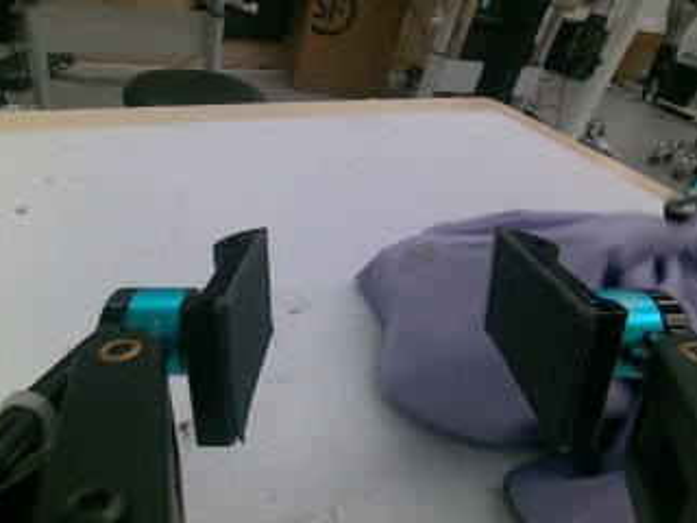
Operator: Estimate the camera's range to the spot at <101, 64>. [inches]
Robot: The camera is separated from the spot at <101, 64> by 84.7 in.
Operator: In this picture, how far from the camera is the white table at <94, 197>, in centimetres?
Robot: The camera is separated from the white table at <94, 197> by 25.9 cm.
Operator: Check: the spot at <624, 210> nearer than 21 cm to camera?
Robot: Nope.
